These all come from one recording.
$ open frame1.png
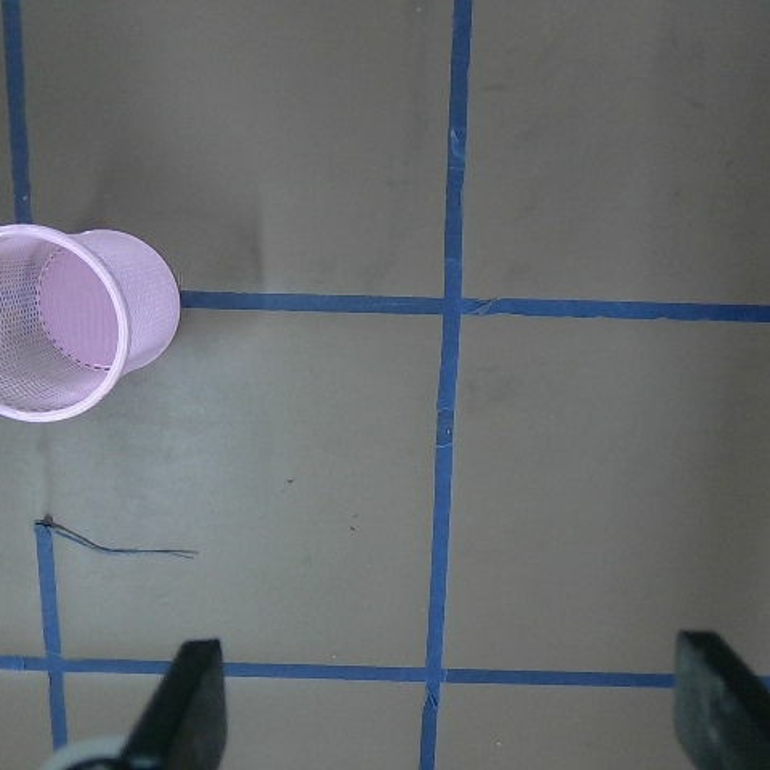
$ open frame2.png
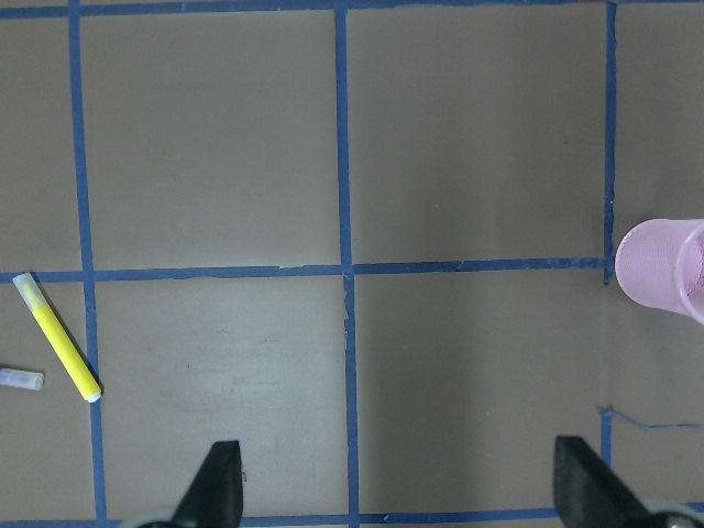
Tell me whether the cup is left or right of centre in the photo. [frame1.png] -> left
